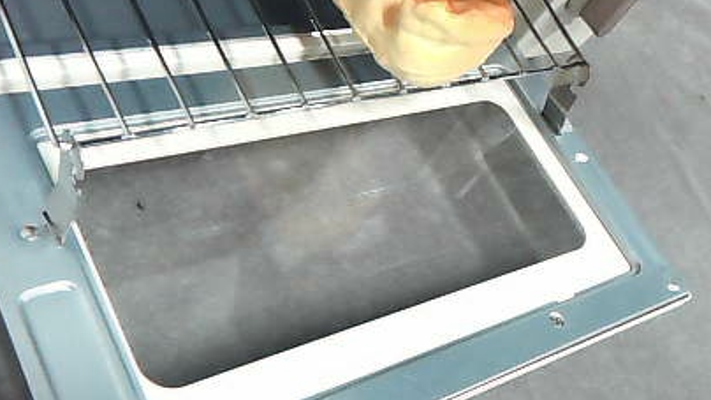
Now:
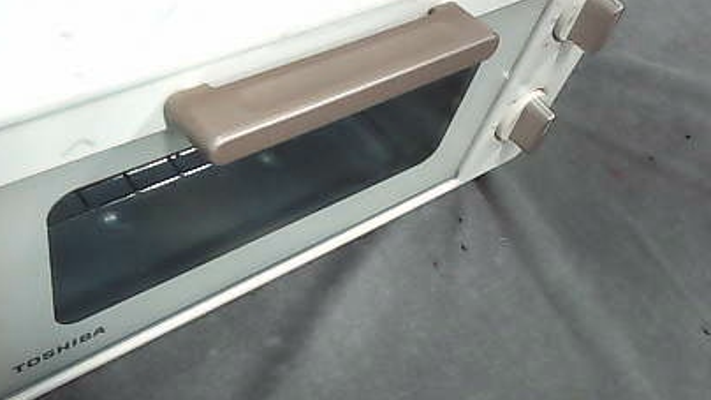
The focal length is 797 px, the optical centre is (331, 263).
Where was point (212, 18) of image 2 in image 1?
out of view
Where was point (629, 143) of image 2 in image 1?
[681, 76]
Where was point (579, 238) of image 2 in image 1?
[621, 153]
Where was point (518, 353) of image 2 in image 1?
[543, 247]
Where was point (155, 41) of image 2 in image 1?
out of view
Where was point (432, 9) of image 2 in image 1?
out of view
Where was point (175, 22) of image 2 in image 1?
out of view
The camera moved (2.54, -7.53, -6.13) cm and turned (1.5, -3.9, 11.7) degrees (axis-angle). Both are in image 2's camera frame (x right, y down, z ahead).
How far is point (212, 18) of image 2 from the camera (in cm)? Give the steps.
In image 1: out of view, so can't triangulate
Depth ≈ 26.8 cm
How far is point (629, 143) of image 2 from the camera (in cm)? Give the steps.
In image 1: (681, 76)
Lens distortion: small
With the camera's turn undone = (681, 76) rotated by (-1.5, 3.9, -11.7) degrees = (700, 18)
Parallax in y = 18 - 143 = -125 px
Pixels from centre = 18 - 263 = -245 px
Depth = (focal length × move down - pixels from centre × move ahead) / parallax = (797 × (-7.53) - (-245) × (-6.13)) / (-125) = (-6001.41 - 1501.85) / (-125) = -7503.26 / (-125) = 60.0 cm
